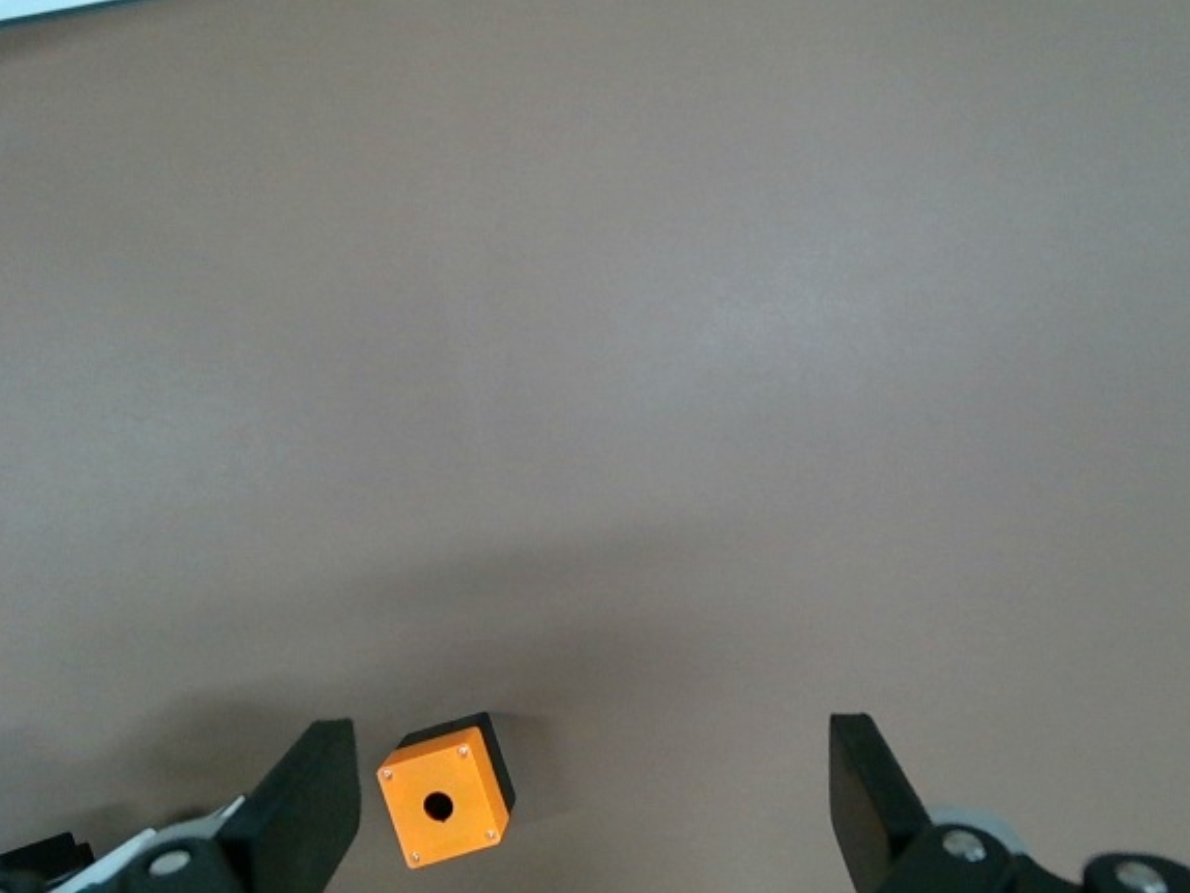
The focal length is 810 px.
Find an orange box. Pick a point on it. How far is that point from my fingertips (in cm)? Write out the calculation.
Where the fingertips would meet: pixel (594, 727), depth ≈ 16.4 cm
Orange box: pixel (445, 783), depth ≈ 57.4 cm
Forward = object depth − fingertip depth = 57.4 − 16.4 = 41.0 cm
Right of the fingertips ≈ -13.4 cm
Down from the fingertips ≈ 19.1 cm
Straight-line distance = √(forward² + right² + down²) = √(41.0² + (-13.4)² + 19.1²) = 47.2 cm
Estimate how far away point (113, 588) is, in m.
0.640
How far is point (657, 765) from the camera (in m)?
0.633
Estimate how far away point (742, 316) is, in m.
0.618
